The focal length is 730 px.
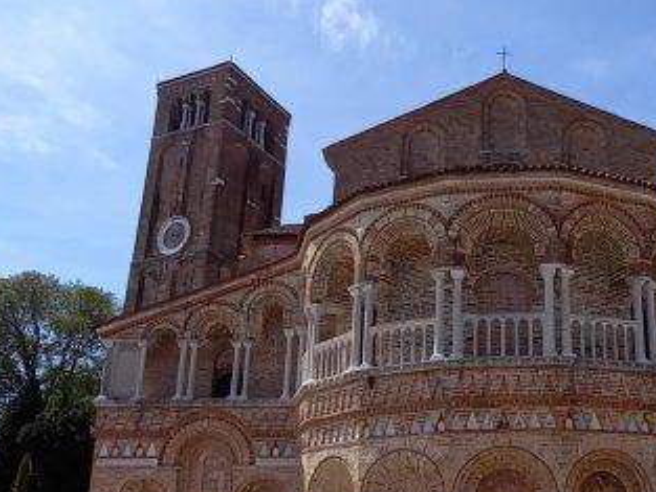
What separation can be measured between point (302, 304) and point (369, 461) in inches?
206

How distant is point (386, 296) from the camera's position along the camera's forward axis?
635 inches

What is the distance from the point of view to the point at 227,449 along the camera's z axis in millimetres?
18802

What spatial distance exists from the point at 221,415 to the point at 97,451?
3497 millimetres

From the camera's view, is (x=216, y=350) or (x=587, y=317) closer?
(x=587, y=317)

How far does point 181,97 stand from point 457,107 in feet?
72.6

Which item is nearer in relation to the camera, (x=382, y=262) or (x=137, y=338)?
(x=382, y=262)

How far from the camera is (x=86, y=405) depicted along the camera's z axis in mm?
33432

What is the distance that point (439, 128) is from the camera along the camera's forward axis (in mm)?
18727

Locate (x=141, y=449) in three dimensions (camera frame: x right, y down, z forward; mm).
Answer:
(-4531, 5172, 19436)

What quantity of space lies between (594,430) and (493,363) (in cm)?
224

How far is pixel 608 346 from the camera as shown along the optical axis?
13.4 metres

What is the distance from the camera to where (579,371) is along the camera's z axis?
41.8 ft

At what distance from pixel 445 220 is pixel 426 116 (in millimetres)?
5124

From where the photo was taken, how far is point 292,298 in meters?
19.6

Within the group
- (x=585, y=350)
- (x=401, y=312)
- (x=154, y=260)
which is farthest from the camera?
(x=154, y=260)

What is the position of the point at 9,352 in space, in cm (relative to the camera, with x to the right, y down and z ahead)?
(-1693, 614, 4475)

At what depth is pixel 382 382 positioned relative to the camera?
46.6ft

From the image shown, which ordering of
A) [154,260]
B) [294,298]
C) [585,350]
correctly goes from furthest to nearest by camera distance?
[154,260]
[294,298]
[585,350]

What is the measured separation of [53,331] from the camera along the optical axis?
148 feet

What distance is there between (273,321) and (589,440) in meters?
10.1

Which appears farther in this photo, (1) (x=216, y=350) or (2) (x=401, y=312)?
(1) (x=216, y=350)

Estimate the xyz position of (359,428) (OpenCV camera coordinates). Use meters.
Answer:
(0.63, 3.58, 14.27)
